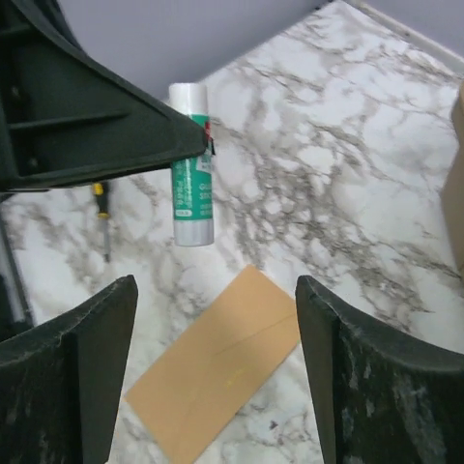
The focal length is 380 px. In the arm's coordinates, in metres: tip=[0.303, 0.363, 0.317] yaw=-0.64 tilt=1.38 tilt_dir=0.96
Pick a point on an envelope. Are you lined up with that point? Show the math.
Envelope: at (195, 387)
Spot straight below the gripper: (274, 386)
Error right in the picture ≈ -0.090 m
Error up in the picture ≈ 0.003 m
Picture right, in the arm's axes = (cos(yaw), sin(yaw)) = (cos(-0.64), sin(-0.64)) = (0.802, -0.597)
Picture up, in the arm's axes = (-sin(yaw), cos(yaw)) = (0.597, 0.802)
Move = error right × picture right + error up × picture up = -0.090 × (0.802, -0.597) + 0.003 × (0.597, 0.802) = (-0.070, 0.056) m
Target = tip + move = (0.303, 0.363) + (-0.070, 0.056) = (0.233, 0.419) m
Distance to move = √((-0.070)² + 0.056²) = 0.090 m
Lined up (within 0.02 m)? 0.090 ≥ 0.02, so no
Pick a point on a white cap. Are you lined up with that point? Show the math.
White cap: at (187, 97)
Spot straight below the gripper: (274, 386)
Error right in the picture ≈ -0.009 m
Error up in the picture ≈ 0.078 m
Picture right, in the arm's axes = (cos(yaw), sin(yaw)) = (cos(-0.64), sin(-0.64)) = (0.802, -0.597)
Picture up, in the arm's axes = (-sin(yaw), cos(yaw)) = (0.597, 0.802)
Move = error right × picture right + error up × picture up = -0.009 × (0.802, -0.597) + 0.078 × (0.597, 0.802) = (0.039, 0.068) m
Target = tip + move = (0.303, 0.363) + (0.039, 0.068) = (0.342, 0.431) m
Distance to move = √(0.039² + 0.068²) = 0.078 m
Lined up (within 0.02 m)? 0.078 ≥ 0.02, so no
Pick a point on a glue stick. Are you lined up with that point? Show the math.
Glue stick: at (191, 174)
Spot straight below the gripper: (274, 386)
Error right in the picture ≈ -0.010 m
Error up in the picture ≈ 0.051 m
Picture right, in the arm's axes = (cos(yaw), sin(yaw)) = (cos(-0.64), sin(-0.64)) = (0.802, -0.597)
Picture up, in the arm's axes = (-sin(yaw), cos(yaw)) = (0.597, 0.802)
Move = error right × picture right + error up × picture up = -0.010 × (0.802, -0.597) + 0.051 × (0.597, 0.802) = (0.022, 0.047) m
Target = tip + move = (0.303, 0.363) + (0.022, 0.047) = (0.325, 0.410) m
Distance to move = √(0.022² + 0.047²) = 0.052 m
Lined up (within 0.02 m)? 0.052 ≥ 0.02, so no
